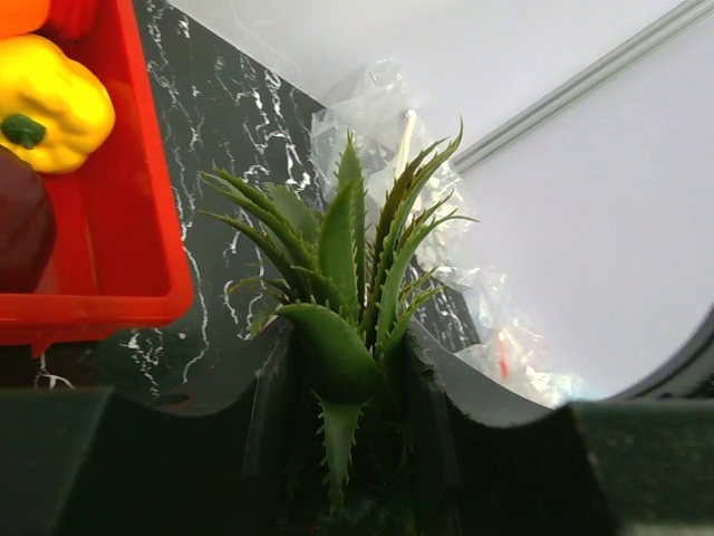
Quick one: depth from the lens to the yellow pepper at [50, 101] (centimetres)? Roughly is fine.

Around 25 centimetres.

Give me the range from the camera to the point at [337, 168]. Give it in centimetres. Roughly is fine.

Around 57 centimetres.

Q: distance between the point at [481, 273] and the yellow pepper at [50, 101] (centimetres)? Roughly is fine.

Around 65 centimetres.

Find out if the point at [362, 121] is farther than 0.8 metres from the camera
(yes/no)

No.

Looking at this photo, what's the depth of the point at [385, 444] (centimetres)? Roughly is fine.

Around 11 centimetres.

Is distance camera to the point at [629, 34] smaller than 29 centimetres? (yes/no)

No.

